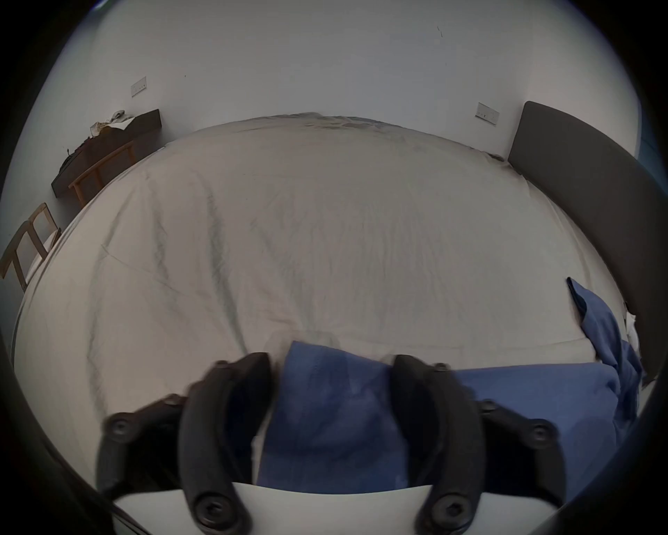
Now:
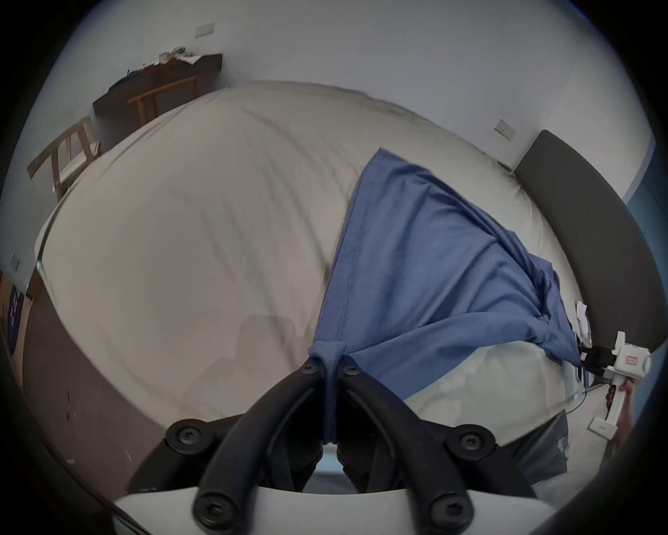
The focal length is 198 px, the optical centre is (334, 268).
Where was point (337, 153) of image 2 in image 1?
[196, 260]
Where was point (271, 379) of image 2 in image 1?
out of view
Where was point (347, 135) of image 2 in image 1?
[249, 190]
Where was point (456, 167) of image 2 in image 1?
[458, 184]
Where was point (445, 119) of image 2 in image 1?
[417, 120]
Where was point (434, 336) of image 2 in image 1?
out of view
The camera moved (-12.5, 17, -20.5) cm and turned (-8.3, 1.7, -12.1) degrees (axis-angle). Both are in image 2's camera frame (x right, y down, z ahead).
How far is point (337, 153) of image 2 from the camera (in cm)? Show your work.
Match in image 1: (196, 260)
Lens distortion: too large to triangulate
Estimated depth ≈ 34.6 cm
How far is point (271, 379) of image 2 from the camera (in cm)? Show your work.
Match in image 1: out of view, so can't triangulate
Estimated depth ≈ 14.1 cm
